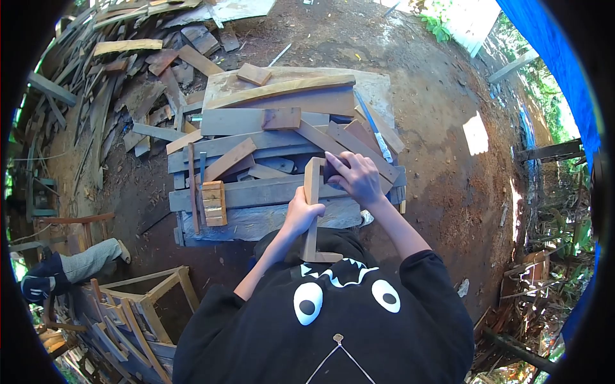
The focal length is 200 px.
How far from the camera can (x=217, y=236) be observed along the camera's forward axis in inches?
26.25

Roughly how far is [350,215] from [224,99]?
674 millimetres

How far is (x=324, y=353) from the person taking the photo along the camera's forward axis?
15.9 centimetres

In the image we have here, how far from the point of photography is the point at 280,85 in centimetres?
68.1

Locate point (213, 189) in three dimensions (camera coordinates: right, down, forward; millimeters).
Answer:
(-304, -24, 606)

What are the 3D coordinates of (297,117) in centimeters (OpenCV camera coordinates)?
(-2.8, -27.2, 64.4)

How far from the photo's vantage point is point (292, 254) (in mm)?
429

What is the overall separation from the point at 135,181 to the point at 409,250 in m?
2.020

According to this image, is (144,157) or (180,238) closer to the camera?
(180,238)

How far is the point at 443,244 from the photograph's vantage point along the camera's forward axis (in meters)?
1.500

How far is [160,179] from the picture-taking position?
4.247 feet

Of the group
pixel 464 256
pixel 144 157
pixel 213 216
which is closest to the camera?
pixel 213 216

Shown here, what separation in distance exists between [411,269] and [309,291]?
0.734 feet

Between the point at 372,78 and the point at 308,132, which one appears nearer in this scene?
the point at 308,132

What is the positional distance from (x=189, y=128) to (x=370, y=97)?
0.859m

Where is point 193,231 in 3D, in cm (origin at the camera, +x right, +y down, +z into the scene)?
(-42.8, 13.2, 65.9)

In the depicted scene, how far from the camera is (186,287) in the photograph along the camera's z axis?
1.096m

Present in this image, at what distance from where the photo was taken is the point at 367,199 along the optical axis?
381 mm

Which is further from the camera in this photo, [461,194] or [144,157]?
[461,194]

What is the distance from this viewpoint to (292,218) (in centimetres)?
36.9

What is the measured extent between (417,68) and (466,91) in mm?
887

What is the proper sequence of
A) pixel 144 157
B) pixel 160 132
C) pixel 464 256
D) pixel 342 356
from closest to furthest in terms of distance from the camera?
pixel 342 356 → pixel 160 132 → pixel 144 157 → pixel 464 256

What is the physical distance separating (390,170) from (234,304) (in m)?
0.660
